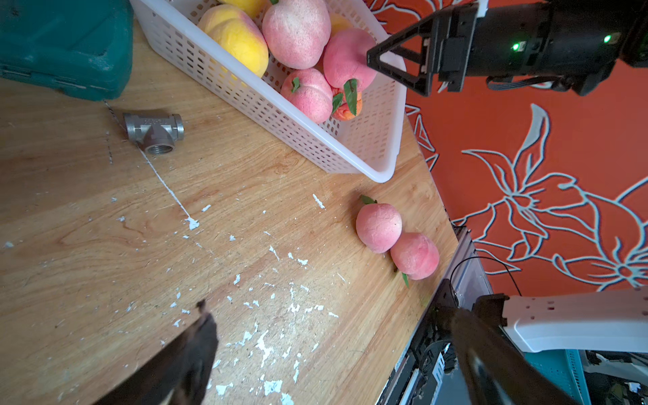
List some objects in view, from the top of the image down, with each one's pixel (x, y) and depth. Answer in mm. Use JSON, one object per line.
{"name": "yellow peach", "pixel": [228, 25], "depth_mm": 234}
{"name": "pink peach", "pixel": [296, 33], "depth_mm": 243}
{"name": "pink peach", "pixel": [345, 59], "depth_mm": 288}
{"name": "pink peach", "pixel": [308, 89], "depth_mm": 290}
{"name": "white plastic basket", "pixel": [368, 143], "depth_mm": 362}
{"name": "pink peach", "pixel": [379, 226], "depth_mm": 348}
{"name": "pink peach", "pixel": [414, 254], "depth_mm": 386}

